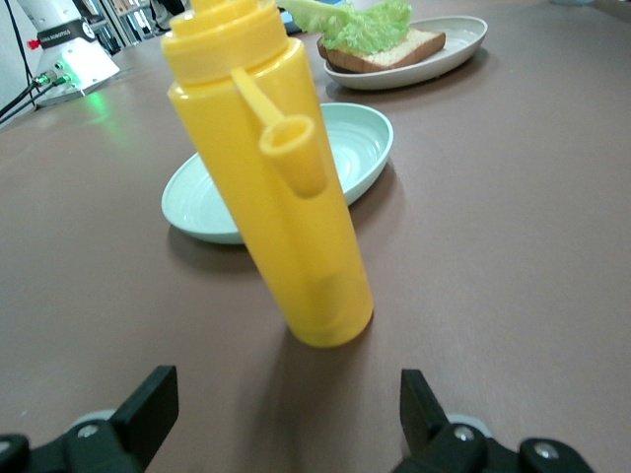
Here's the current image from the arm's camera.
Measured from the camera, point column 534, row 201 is 23.2 cm away.
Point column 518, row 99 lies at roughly 33.6 cm from the camera.
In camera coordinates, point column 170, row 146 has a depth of 49.2 cm.
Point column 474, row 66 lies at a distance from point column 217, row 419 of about 42.8 cm.
